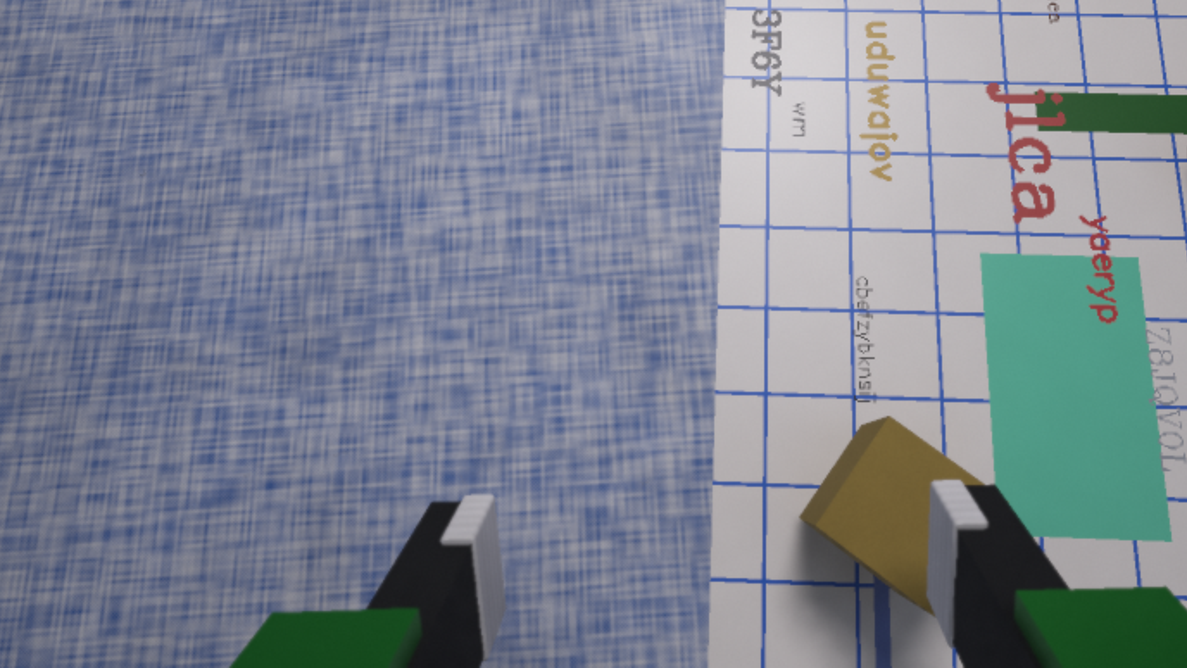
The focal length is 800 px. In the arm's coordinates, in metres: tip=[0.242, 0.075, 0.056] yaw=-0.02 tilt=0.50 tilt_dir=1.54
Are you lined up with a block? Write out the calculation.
Block: at (884, 504)
Where the gripper would land: (712, 525)
Offset right in the picture ≈ 0.041 m
Offset up in the picture ≈ 0.006 m
Picture right, in the arm's axes = (cos(yaw), sin(yaw)) = (cos(-0.02), sin(-0.02)) = (1.000, -0.020)
Picture up, in the arm's axes = (-sin(yaw), cos(yaw)) = (0.020, 1.000)
Move = offset right × picture right + offset up × picture up = 0.041 × (1.000, -0.020) + 0.006 × (0.020, 1.000) = (0.041, 0.005) m
New position = tip + move = (0.242, 0.075) + (0.041, 0.005) = (0.283, 0.080) m
Distance to move = √(0.041² + 0.005²) = 0.041 m
Lined up (within 0.02 m)? 0.041 ≥ 0.02, so no
